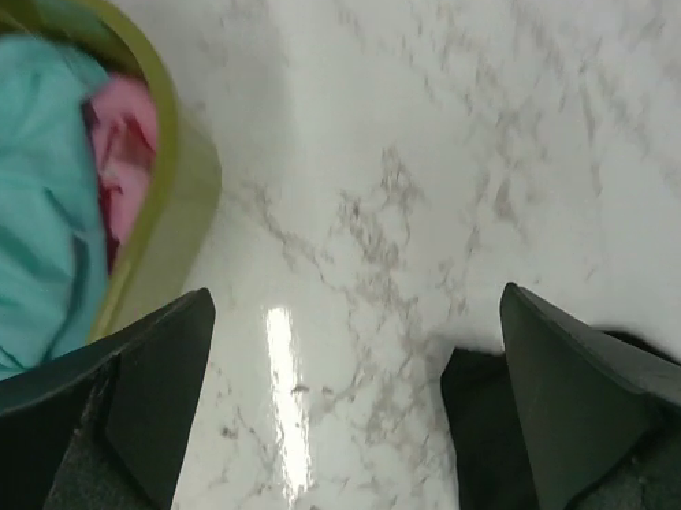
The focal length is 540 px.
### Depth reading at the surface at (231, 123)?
41.0cm

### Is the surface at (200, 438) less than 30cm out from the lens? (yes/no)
no

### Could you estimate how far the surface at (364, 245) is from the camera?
40.5cm

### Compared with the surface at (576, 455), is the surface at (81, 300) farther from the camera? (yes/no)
yes

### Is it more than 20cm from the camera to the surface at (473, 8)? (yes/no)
yes

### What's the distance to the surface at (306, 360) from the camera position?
40.8cm

